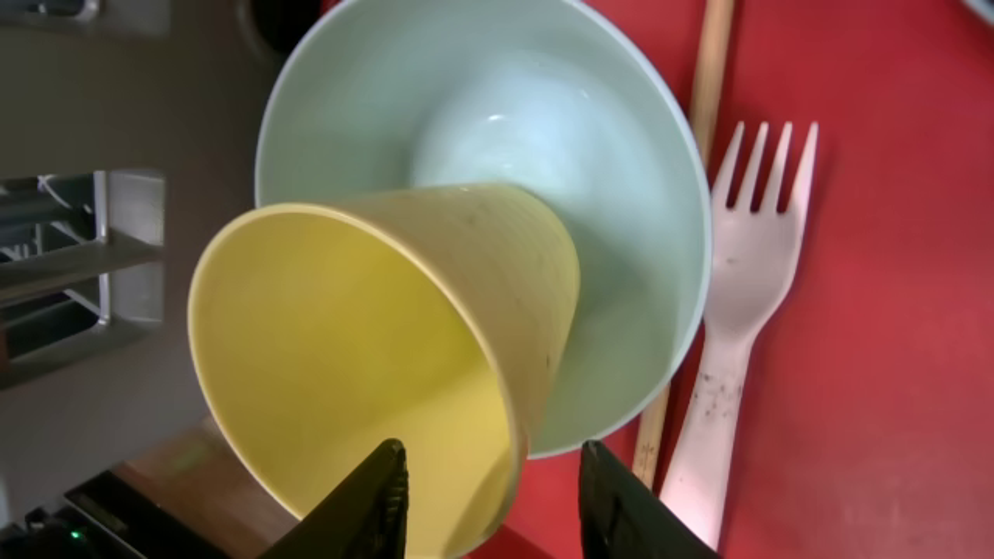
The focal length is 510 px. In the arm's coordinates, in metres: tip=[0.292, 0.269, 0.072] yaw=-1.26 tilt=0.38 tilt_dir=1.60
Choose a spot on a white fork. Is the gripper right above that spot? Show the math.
White fork: at (757, 238)
Going straight down, the gripper lands at: (571, 328)
Offset right in the picture ≈ 0.047 m
Offset up in the picture ≈ 0.031 m
Picture right, in the arm's axes = (cos(yaw), sin(yaw)) = (cos(-1.26), sin(-1.26)) = (0.306, -0.952)
Picture up, in the arm's axes = (-sin(yaw), cos(yaw)) = (0.952, 0.306)
Move = offset right · picture right + offset up · picture up = 0.047 · (0.306, -0.952) + 0.031 · (0.952, 0.306) = (0.044, -0.035) m
New position = tip + move = (0.292, 0.269) + (0.044, -0.035) = (0.336, 0.234) m
Distance to move = √(0.044² + (-0.035)²) = 0.056 m
Lined up (within 0.02 m)? 0.056 ≥ 0.02, so no
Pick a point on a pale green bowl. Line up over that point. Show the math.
Pale green bowl: at (440, 92)
Going straight down, the gripper lands at: (571, 328)
Offset right in the picture ≈ -0.043 m
Offset up in the picture ≈ 0.068 m
Picture right, in the arm's axes = (cos(yaw), sin(yaw)) = (cos(-1.26), sin(-1.26)) = (0.306, -0.952)
Picture up, in the arm's axes = (-sin(yaw), cos(yaw)) = (0.952, 0.306)
Move = offset right · picture right + offset up · picture up = -0.043 · (0.306, -0.952) + 0.068 · (0.952, 0.306) = (0.052, 0.062) m
New position = tip + move = (0.292, 0.269) + (0.052, 0.062) = (0.344, 0.331) m
Distance to move = √(0.052² + 0.062²) = 0.081 m
Lined up before the move (within 0.02 m)? 0.081 ≥ 0.02, so no
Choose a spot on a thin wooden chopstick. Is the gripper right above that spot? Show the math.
Thin wooden chopstick: at (712, 52)
Going straight down, the gripper lands at: (571, 328)
Offset right in the picture ≈ 0.029 m
Offset up in the picture ≈ 0.077 m
Picture right, in the arm's axes = (cos(yaw), sin(yaw)) = (cos(-1.26), sin(-1.26)) = (0.306, -0.952)
Picture up, in the arm's axes = (-sin(yaw), cos(yaw)) = (0.952, 0.306)
Move = offset right · picture right + offset up · picture up = 0.029 · (0.306, -0.952) + 0.077 · (0.952, 0.306) = (0.082, -0.004) m
New position = tip + move = (0.292, 0.269) + (0.082, -0.004) = (0.374, 0.265) m
Distance to move = √(0.082² + (-0.004)²) = 0.082 m
Lined up (within 0.02 m)? 0.082 ≥ 0.02, so no
